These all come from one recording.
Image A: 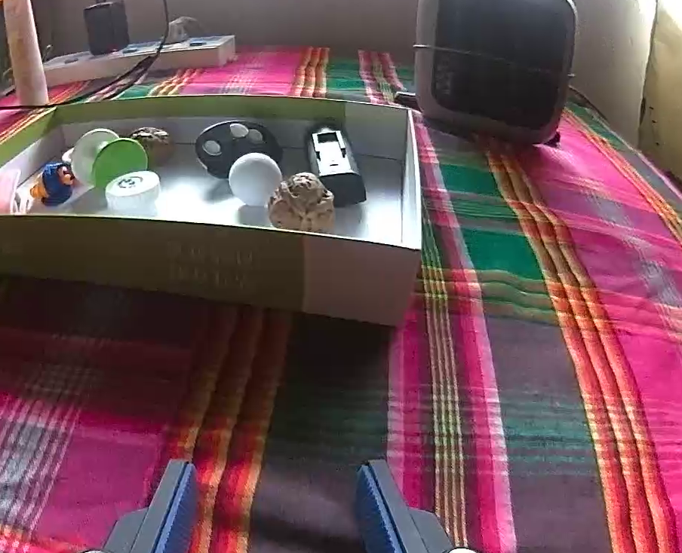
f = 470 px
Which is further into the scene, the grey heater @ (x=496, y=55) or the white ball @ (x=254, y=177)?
the grey heater
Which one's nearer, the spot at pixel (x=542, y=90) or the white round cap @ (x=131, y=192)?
the white round cap @ (x=131, y=192)
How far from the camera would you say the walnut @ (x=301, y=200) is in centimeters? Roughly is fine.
approximately 19 cm
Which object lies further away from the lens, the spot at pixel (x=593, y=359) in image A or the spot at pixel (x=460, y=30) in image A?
the spot at pixel (x=460, y=30) in image A
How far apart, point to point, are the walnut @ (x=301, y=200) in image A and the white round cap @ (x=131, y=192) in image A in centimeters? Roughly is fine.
approximately 8 cm
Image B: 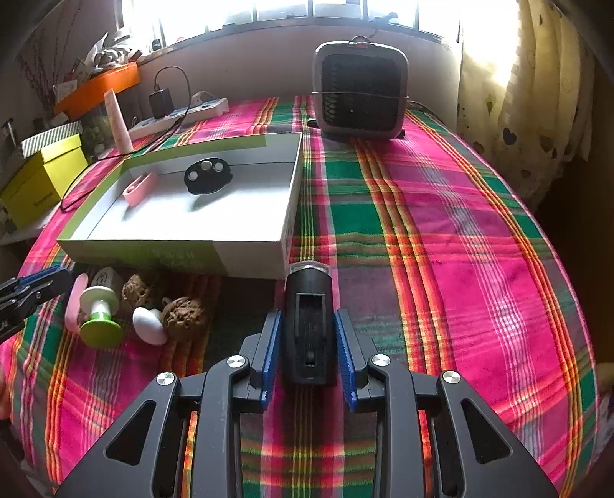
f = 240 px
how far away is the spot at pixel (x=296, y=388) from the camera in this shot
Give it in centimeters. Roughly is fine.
approximately 10 cm
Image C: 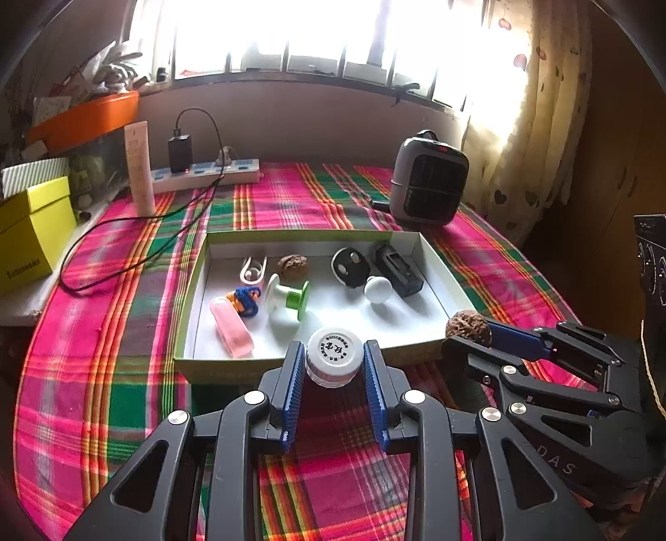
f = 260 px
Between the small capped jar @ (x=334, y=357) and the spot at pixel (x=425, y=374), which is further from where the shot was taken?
the spot at pixel (x=425, y=374)
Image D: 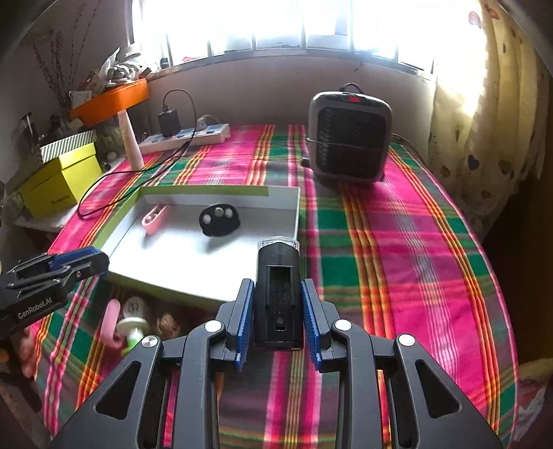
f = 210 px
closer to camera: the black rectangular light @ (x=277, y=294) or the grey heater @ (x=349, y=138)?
the black rectangular light
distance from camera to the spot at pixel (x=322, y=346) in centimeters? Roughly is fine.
approximately 7 cm
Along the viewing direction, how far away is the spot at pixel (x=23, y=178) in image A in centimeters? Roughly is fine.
approximately 25 cm
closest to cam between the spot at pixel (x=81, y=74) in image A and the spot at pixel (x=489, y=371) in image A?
the spot at pixel (x=489, y=371) in image A
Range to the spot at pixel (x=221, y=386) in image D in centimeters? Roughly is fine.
approximately 13 cm
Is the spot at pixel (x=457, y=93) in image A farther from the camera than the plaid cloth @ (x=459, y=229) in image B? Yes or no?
yes
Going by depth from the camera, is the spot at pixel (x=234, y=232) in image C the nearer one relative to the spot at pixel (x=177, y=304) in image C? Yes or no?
no
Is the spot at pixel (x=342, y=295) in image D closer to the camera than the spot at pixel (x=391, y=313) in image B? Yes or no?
no
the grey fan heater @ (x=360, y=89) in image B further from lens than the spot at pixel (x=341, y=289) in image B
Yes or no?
yes
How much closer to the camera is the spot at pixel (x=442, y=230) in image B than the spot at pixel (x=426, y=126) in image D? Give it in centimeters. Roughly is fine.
32 cm
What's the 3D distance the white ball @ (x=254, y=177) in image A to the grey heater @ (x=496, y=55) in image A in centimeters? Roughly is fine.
approximately 21 cm
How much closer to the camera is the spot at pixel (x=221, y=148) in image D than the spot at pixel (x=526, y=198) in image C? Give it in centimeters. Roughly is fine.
24 cm
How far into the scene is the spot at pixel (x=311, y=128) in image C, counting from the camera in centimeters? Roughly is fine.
approximately 55 cm
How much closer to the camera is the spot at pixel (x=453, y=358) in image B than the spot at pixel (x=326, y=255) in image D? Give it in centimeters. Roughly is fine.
11 cm
